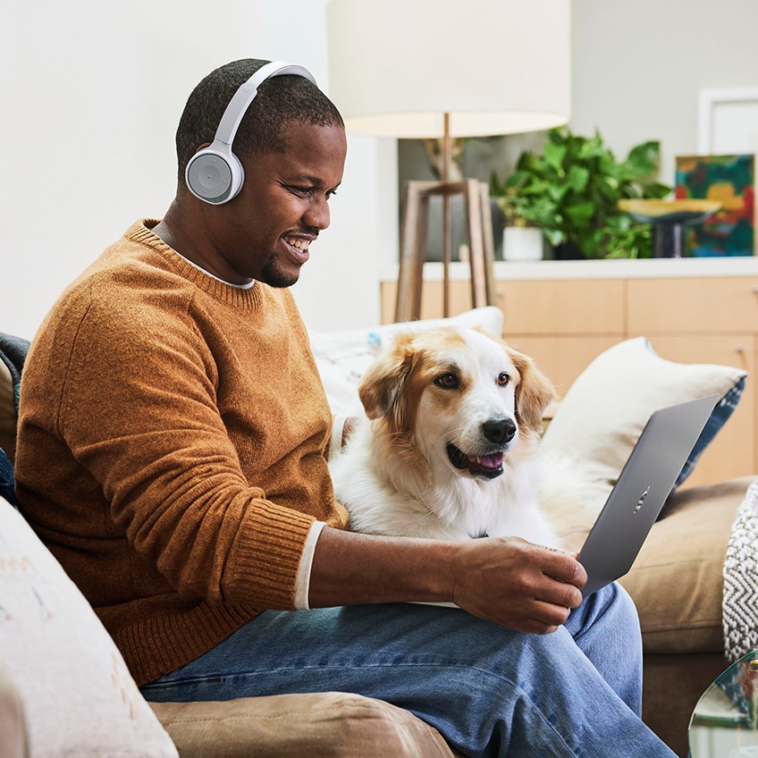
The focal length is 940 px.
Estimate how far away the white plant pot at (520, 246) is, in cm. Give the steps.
Edge pixels: (502, 244), (543, 243)
True size: about 19.0 cm
Size in pixels = sqrt((543 - 502)^2 + (244 - 243)^2) = 41 px
Distance = focal length * true size / size in pixels = 940 * 19.0 / 41 = 435.6 cm
